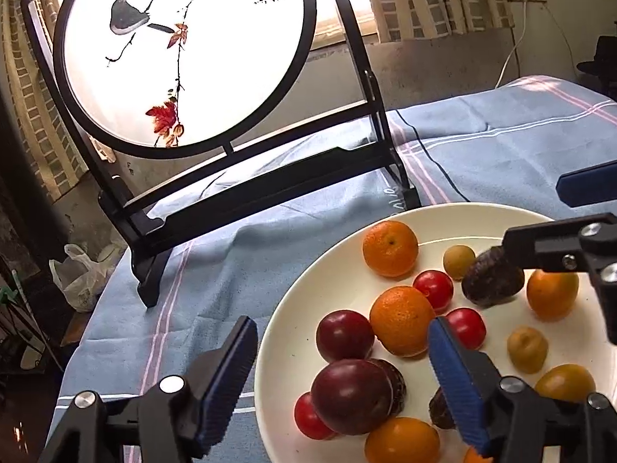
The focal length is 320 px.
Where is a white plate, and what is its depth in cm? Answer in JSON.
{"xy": [287, 370], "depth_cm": 20.3}
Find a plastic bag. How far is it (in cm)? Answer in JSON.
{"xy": [80, 277], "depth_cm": 83.6}
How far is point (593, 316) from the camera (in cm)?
16.3
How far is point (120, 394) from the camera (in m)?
0.23
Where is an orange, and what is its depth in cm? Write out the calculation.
Position in the image: (402, 314)
Opposite edges: (377, 337), (431, 305)
Size in the image = √((431 − 377)² + (337 − 305)²) = 63 px
True size ≈ 3.8 cm
Distance from the camera = focal length × true size ÷ size in the image = 320 × 3.8 ÷ 63 = 19.3 cm
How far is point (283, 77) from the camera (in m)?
0.30
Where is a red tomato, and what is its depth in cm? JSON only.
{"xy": [468, 326], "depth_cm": 17.7}
